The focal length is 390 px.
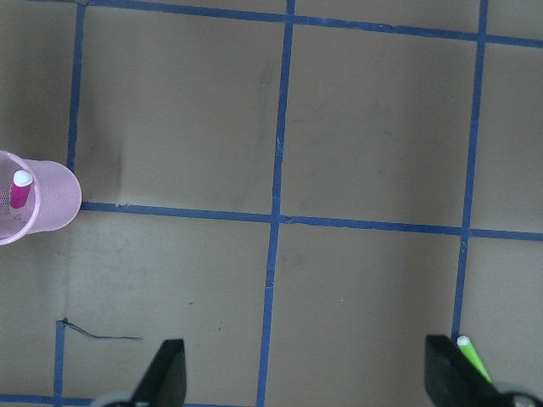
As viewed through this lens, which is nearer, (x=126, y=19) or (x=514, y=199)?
(x=126, y=19)

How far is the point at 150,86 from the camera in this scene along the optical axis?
1.530ft

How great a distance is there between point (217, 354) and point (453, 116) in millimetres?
412

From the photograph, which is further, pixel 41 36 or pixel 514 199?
pixel 514 199

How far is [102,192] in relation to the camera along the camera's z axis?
0.469 m

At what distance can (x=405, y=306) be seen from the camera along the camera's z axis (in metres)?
0.493

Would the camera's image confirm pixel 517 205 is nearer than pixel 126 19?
No

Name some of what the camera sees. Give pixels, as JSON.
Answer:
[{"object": "green pen", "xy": [473, 357]}]

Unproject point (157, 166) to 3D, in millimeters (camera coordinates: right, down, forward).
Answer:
(-138, -44, 471)

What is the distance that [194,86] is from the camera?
469 millimetres

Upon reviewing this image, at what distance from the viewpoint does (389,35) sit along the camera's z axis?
1.566 ft

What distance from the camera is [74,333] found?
0.475m

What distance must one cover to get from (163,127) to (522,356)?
0.536m

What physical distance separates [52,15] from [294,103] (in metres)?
0.301

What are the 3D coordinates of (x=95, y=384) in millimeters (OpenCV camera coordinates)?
(-217, 221, 479)

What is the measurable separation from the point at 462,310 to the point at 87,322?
46.3 cm

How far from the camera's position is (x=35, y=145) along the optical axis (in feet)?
1.518

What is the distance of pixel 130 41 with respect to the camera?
463 millimetres
